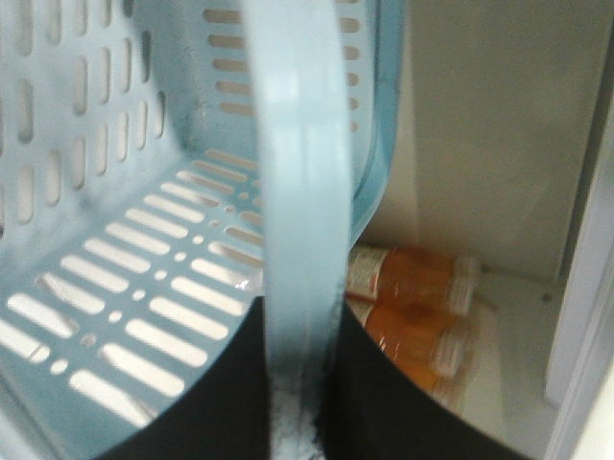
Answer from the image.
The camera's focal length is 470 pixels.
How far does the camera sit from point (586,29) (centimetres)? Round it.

39

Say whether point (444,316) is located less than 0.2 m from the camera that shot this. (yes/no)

No

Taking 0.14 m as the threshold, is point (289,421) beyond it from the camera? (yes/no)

No

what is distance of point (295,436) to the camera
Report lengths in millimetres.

96

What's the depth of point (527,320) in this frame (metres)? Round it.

0.54

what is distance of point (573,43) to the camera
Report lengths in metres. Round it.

0.40

